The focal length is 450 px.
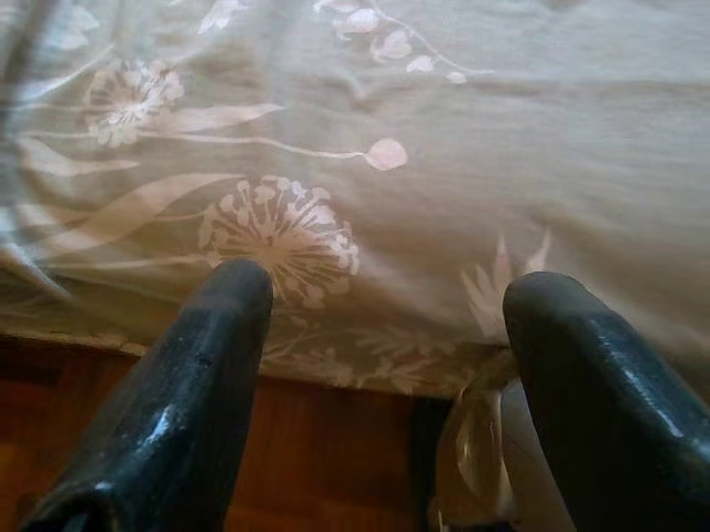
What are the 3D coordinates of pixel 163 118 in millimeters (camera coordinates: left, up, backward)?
(99, 78, -227)

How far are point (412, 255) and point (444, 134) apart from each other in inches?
2.54

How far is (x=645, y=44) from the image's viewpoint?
23.6 cm

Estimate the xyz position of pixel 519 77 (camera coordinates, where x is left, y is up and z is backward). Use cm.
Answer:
(-8.7, 10.1, -23.2)

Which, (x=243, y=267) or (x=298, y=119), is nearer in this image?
(x=243, y=267)

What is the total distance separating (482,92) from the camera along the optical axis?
0.230 metres

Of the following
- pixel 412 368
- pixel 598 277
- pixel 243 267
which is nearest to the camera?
pixel 243 267

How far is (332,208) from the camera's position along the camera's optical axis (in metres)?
0.220

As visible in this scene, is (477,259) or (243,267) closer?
(243,267)

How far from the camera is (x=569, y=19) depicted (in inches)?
9.49

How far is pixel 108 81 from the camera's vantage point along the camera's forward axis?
9.16 inches

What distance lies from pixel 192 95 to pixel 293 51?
0.193 feet

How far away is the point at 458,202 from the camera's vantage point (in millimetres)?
217

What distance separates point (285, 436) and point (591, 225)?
1.637 feet

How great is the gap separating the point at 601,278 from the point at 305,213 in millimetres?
149

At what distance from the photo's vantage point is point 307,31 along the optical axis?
0.241 m

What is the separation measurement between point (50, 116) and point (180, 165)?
0.248 feet

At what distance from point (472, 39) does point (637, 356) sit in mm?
224

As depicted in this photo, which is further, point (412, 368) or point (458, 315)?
point (412, 368)

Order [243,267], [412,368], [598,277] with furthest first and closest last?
[412,368] → [598,277] → [243,267]

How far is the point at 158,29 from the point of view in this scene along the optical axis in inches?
9.45

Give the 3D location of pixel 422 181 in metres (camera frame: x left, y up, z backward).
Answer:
(-0.033, 0.043, -0.219)

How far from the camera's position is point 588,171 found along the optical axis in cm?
21.7
